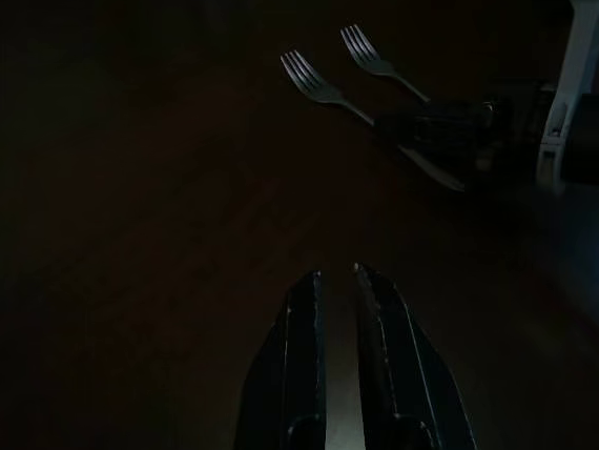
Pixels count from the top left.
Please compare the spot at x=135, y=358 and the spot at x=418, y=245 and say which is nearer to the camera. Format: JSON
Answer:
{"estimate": "spot at x=135, y=358"}
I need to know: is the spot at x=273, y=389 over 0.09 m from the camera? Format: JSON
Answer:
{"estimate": false}
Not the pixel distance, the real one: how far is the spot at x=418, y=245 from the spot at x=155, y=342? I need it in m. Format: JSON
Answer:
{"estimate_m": 0.153}
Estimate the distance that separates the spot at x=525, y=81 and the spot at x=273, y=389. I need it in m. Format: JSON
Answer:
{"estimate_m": 0.241}
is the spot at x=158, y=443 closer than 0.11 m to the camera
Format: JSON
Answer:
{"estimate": false}
